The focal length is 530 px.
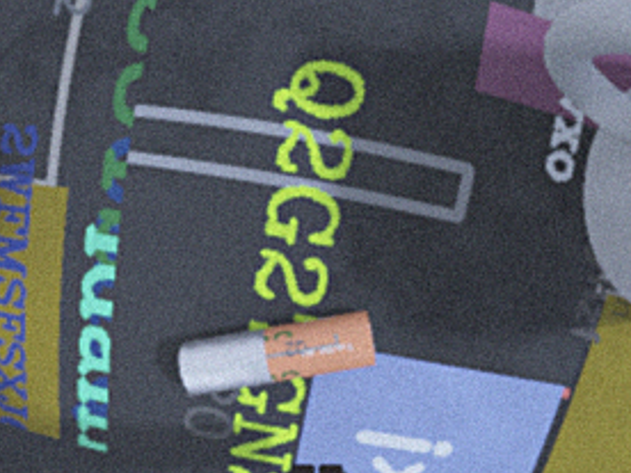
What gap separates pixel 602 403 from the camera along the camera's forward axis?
0.143 meters

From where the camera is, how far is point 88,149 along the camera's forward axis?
13.7cm

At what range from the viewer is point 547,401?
143mm

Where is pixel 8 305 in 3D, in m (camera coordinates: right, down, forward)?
(-0.095, 0.018, 0.144)

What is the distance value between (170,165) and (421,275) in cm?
7.3

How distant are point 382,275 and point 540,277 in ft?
0.146

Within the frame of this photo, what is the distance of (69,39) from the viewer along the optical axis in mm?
132

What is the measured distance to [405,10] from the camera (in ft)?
0.424

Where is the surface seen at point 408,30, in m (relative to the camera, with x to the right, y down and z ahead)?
(0.024, -0.054, 0.130)

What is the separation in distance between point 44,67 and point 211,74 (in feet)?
0.163

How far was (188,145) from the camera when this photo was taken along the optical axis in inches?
5.35

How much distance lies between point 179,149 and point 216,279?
0.036 metres

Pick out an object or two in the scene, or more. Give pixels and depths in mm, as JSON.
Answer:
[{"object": "battery", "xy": [277, 353], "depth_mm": 129}]

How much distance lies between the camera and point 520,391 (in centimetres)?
14.3

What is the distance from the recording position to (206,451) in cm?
14.9
